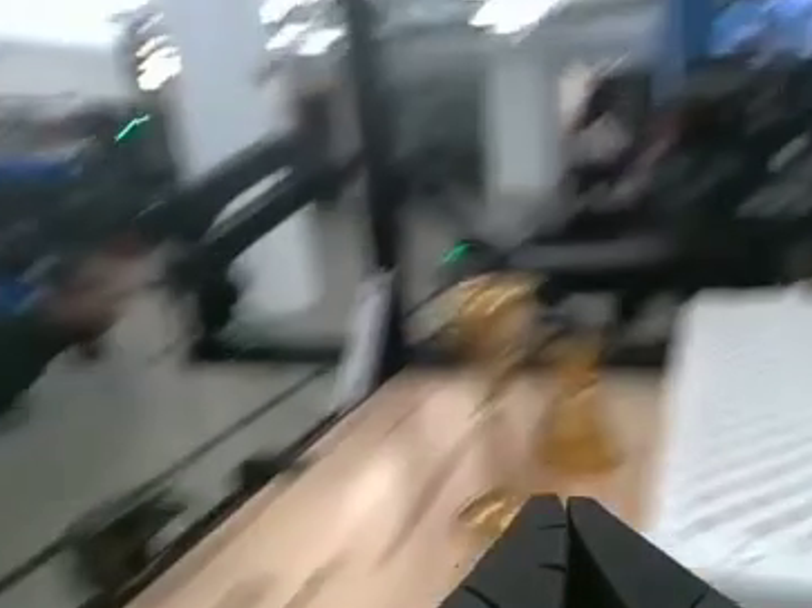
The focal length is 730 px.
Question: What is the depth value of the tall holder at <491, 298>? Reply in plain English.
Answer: I'd estimate 17.2 inches.

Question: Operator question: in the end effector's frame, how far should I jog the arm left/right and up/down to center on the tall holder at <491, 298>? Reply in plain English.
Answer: You'd move 0.6 inches left and 1.5 inches down.

